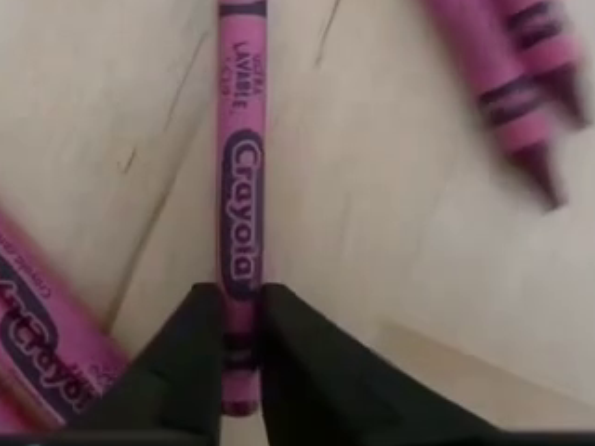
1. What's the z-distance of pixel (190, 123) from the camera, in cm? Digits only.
10.7
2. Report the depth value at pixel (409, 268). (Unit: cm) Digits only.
11.8
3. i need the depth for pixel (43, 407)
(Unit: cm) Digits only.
9.9
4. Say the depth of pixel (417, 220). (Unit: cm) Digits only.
11.7
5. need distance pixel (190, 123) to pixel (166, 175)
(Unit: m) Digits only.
0.010
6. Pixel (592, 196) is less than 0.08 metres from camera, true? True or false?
false
